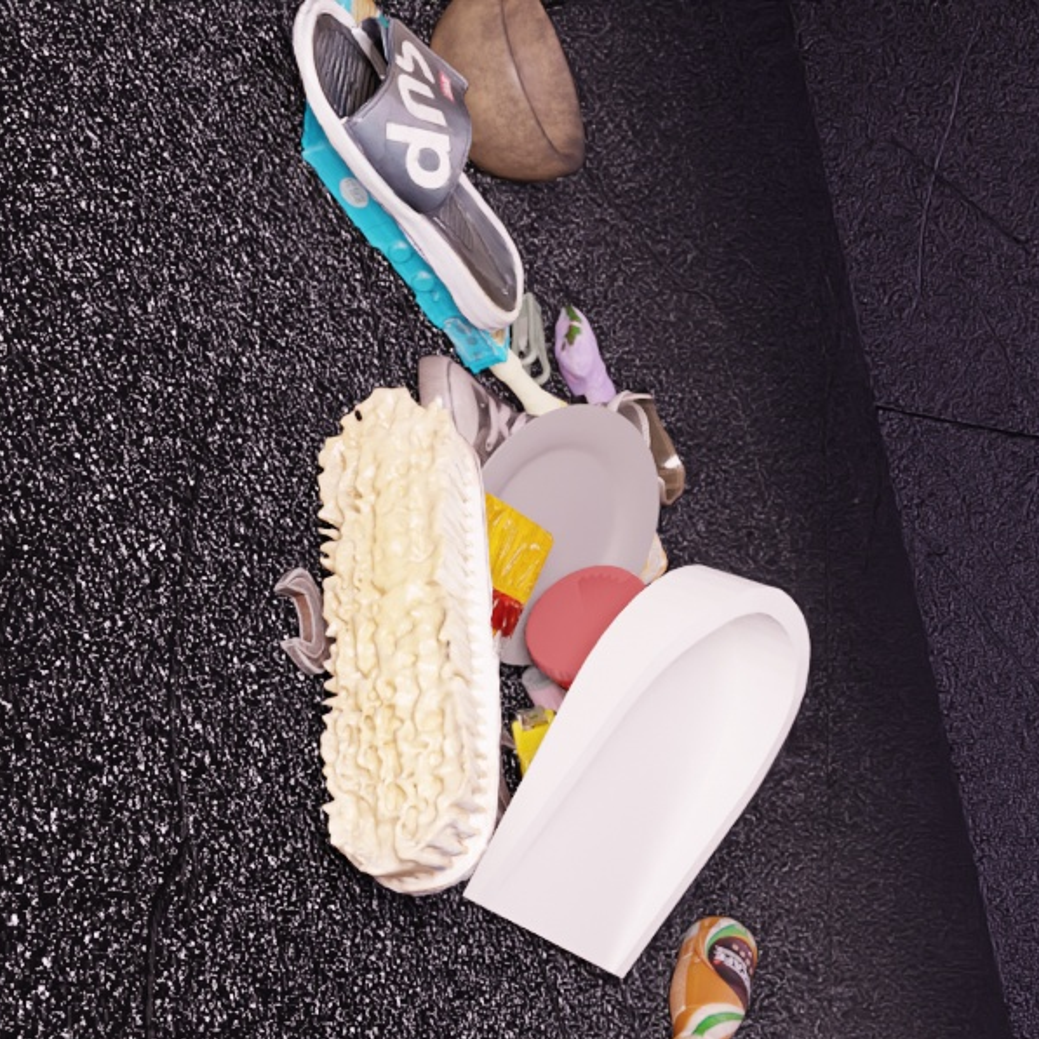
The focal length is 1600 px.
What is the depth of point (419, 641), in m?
0.793
